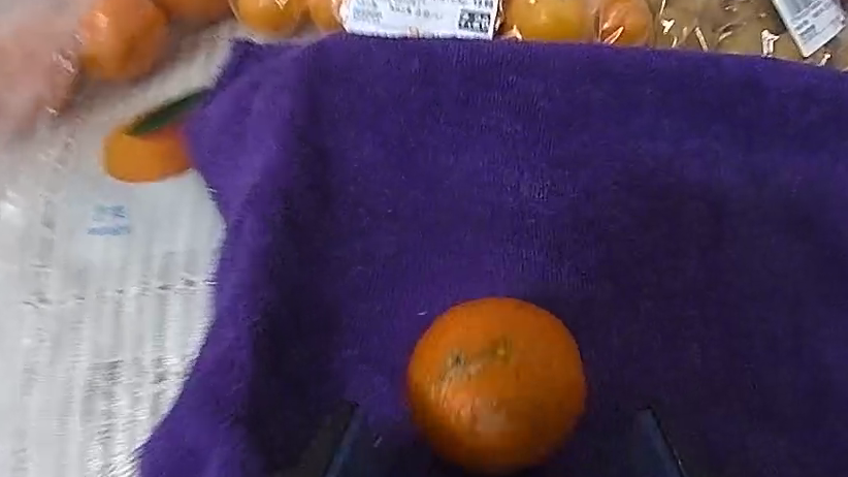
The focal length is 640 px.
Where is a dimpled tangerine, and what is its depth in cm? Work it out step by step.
Location: (496, 384)
Opposite edges: (409, 410), (581, 361)
Apparent span = √((581 − 409)² + (410 − 361)²) = 179 px
Physical span ≈ 4.1 cm
Depth = focal length × physical span ÷ apparent span = 640 × 4.1 ÷ 179 = 14.7 cm
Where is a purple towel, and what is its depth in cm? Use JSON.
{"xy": [720, 211], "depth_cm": 20.5}
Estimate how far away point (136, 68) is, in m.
0.217
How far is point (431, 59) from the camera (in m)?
0.188
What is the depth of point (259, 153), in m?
0.164
